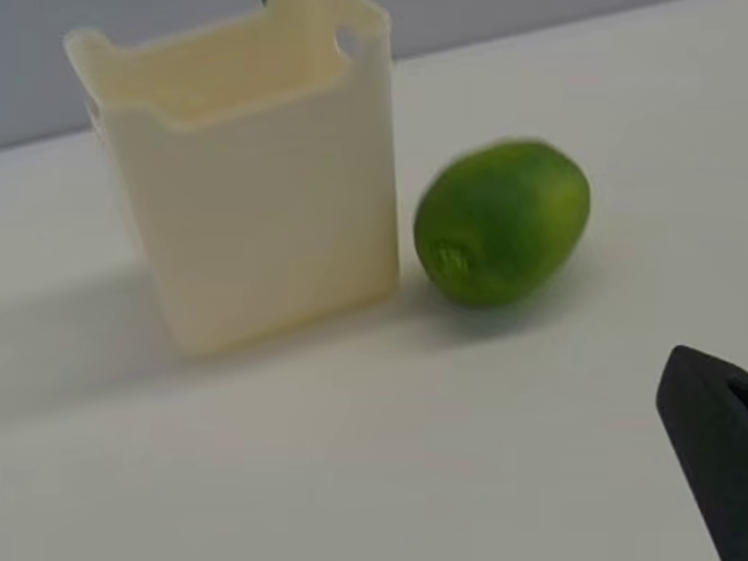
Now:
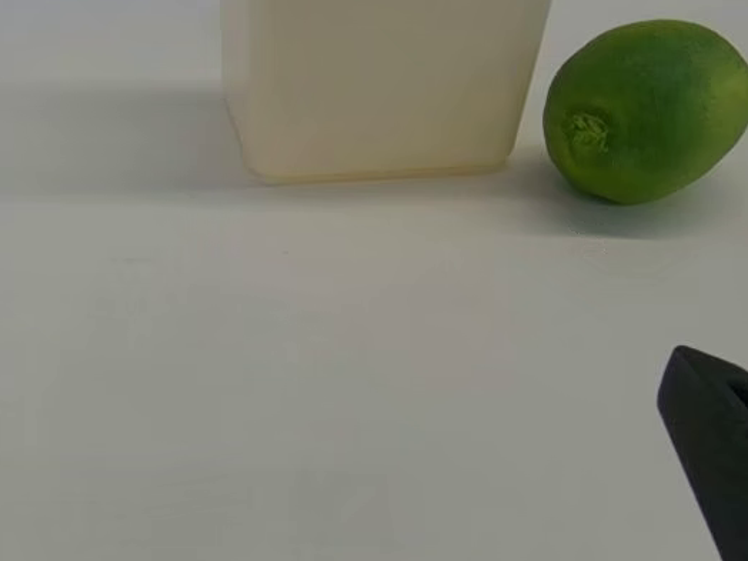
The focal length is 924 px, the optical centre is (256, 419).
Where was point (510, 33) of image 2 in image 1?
[366, 191]
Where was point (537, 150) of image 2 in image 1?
[418, 271]
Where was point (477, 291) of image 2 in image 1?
[390, 423]
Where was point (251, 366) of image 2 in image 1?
[213, 546]
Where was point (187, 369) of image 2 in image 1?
out of view
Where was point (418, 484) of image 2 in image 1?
out of view
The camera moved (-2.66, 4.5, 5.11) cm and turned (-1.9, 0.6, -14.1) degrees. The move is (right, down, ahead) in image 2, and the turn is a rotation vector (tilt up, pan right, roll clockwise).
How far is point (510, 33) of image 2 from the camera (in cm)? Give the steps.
Same point in image 1: (366, 191)
Lens distortion: small
Corrected for the turn = (366, 191) rotated by (1.9, -0.6, 14.1) degrees = (413, 192)
Shift in y = 192 - 33 = 159 px
Pixels from centre = 192 - 419 = -227 px
Depth = (focal length * move down - pixels from centre * move ahead) / shift = (924 * 4.5 - (-227) * 5.11) / 159 = (4158 - (-1159.97)) / 159 = 5317.97 / 159 = 33.4 cm
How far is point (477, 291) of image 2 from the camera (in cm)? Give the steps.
Same point in image 1: (390, 423)
Lens distortion: small
Corrected for the turn = (390, 423) rotated by (1.9, -0.6, 14.1) degrees = (379, 424)
Shift in y = 424 - 291 = 133 px
Pixels from centre = 424 - 419 = 5 px
Depth = (focal length * move down - pixels from centre * move ahead) / shift = (924 * 4.5 - 5 * 5.11) / 133 = (4158 - 25.55) / 133 = 4132.45 / 133 = 31.1 cm
